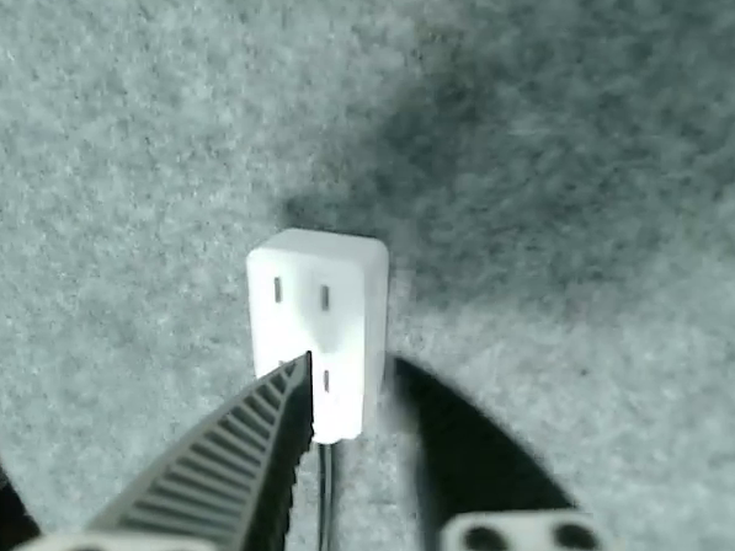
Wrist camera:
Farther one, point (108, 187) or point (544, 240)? point (108, 187)
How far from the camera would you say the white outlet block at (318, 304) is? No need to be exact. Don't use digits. thirteen centimetres
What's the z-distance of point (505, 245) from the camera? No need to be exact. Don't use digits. twelve centimetres
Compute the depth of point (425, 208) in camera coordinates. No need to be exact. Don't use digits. twelve centimetres
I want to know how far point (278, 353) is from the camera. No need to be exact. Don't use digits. fourteen centimetres
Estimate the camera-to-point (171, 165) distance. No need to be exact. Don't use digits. fourteen centimetres
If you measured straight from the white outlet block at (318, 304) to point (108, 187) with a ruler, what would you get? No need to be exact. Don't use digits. seven centimetres
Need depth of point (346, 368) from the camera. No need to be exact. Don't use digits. thirteen centimetres
